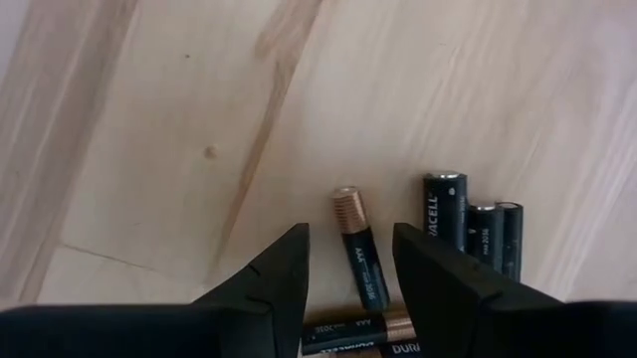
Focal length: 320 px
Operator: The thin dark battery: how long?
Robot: My estimate is 4.5 cm.
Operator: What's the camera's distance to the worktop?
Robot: Its depth is about 9.5 cm.
